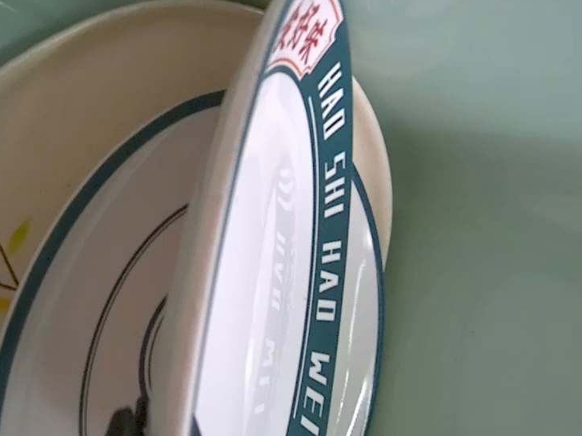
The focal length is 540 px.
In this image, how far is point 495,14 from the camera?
144 millimetres

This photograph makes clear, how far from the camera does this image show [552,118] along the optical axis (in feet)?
0.626

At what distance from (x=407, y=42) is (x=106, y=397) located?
0.451 ft

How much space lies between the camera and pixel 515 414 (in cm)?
23.7

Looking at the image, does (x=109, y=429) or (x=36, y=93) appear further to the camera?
(x=36, y=93)

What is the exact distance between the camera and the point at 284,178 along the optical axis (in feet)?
0.503

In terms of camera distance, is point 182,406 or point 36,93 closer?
point 182,406

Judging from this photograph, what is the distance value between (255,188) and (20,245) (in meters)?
0.079

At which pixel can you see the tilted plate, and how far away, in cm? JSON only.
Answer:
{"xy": [327, 239], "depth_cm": 19.7}

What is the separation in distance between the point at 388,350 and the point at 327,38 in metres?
0.159

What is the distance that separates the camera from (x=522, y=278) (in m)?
0.241

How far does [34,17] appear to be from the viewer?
6.30 inches

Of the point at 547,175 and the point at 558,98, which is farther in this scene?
the point at 547,175

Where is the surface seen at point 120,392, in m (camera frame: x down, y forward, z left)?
(0.050, 0.168, 0.054)

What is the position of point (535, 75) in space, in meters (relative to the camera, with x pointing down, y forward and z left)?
(-0.039, 0.169, -0.066)

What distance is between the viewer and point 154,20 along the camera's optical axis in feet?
0.518

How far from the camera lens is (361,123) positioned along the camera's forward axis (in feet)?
0.720

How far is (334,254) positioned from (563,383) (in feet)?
0.295
